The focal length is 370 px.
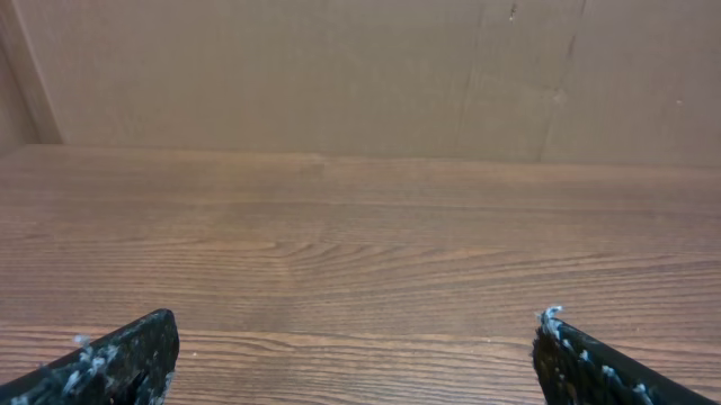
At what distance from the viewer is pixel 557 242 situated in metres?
0.420

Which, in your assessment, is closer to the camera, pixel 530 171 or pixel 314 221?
pixel 314 221

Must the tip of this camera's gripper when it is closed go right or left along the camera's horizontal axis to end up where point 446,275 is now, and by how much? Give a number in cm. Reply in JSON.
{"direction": "right", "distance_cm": 8.6}

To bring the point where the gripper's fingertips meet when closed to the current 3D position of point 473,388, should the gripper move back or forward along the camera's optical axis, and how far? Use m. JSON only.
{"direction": "forward", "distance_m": 0.166}

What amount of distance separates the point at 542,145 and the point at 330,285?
46.3 centimetres

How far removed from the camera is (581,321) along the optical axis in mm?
319

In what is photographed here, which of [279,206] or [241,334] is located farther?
[279,206]

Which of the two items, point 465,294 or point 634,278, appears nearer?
point 465,294

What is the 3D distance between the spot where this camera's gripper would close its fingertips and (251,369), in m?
0.211

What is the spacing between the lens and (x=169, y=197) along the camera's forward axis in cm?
47.9

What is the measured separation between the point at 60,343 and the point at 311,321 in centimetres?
19.4

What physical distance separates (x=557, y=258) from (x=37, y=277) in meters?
0.521

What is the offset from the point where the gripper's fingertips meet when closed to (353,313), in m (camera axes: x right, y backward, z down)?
(-0.006, -0.223, 0.062)

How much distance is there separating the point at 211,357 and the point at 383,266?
17.7 cm

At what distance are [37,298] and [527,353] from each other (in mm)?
421

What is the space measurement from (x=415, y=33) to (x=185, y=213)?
0.402 meters

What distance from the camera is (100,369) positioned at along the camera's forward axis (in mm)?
68

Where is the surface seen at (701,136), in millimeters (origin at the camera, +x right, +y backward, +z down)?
(569, -607, -112)

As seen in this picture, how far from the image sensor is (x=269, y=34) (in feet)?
1.749

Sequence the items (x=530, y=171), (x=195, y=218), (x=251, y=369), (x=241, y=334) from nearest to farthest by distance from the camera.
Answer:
1. (x=251, y=369)
2. (x=241, y=334)
3. (x=195, y=218)
4. (x=530, y=171)

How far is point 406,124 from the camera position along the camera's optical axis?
598mm

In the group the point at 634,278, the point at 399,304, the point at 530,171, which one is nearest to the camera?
the point at 399,304

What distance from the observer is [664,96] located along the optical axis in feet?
1.881

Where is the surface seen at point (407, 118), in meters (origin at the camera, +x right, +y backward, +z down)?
(0.074, -0.593, -0.138)

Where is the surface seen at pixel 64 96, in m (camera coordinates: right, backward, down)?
(-0.477, -0.582, -0.173)

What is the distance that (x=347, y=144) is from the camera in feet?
2.019

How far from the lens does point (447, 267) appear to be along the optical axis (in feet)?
1.235
